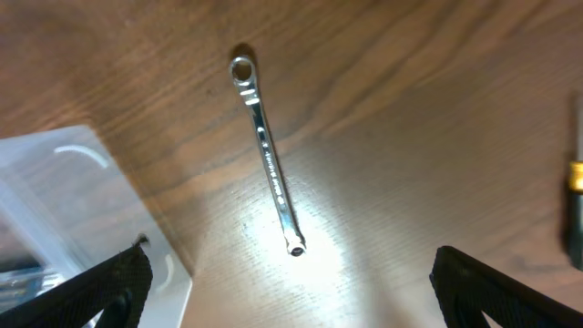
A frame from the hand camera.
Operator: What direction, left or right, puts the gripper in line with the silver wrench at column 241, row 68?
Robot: Left for the silver wrench at column 241, row 68.
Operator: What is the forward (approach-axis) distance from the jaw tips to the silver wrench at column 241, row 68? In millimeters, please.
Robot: Something like 147 millimeters.
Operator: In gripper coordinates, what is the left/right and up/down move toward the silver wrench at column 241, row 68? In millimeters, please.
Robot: Move the gripper 34 millimeters to the left and 45 millimeters up.
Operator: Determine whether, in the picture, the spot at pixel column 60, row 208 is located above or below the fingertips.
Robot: The spot at pixel column 60, row 208 appears above the fingertips in the picture.
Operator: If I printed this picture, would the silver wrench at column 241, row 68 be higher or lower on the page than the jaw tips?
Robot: The silver wrench at column 241, row 68 is higher in the picture.
